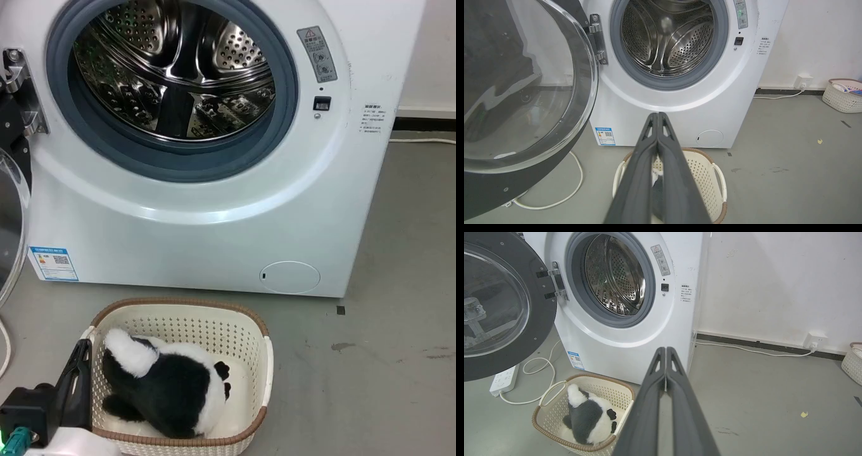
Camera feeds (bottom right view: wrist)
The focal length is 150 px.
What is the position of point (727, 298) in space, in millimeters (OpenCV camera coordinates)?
(386, -262, 915)

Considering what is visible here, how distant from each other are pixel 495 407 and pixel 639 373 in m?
0.681

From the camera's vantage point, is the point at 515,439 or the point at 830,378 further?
the point at 830,378

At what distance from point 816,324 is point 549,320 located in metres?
1.334

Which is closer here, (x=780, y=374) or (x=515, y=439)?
(x=515, y=439)

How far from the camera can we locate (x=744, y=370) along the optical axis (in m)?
0.854

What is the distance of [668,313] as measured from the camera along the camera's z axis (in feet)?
1.638

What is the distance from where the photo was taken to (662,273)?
0.444m

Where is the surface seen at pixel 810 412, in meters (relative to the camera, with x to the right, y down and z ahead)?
(0.633, 0.301, 0.624)

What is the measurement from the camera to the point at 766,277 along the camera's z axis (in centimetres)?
80.1

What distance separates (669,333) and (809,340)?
910mm

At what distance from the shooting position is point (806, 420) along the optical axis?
0.596 m

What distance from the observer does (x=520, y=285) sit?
0.432 meters

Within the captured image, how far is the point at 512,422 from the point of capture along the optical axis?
594 millimetres

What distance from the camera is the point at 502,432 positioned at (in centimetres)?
55.7

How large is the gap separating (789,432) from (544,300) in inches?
40.63

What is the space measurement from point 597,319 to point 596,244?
280mm

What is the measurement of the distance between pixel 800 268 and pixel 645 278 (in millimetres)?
805

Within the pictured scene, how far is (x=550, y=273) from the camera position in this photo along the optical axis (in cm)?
53.3

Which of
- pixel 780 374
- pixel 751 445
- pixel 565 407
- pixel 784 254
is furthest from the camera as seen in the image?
pixel 780 374

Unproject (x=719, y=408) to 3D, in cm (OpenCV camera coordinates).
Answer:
(24.9, 28.6, 65.9)

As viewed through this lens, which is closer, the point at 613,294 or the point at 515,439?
the point at 515,439

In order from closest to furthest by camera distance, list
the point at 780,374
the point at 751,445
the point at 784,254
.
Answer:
the point at 751,445
the point at 784,254
the point at 780,374
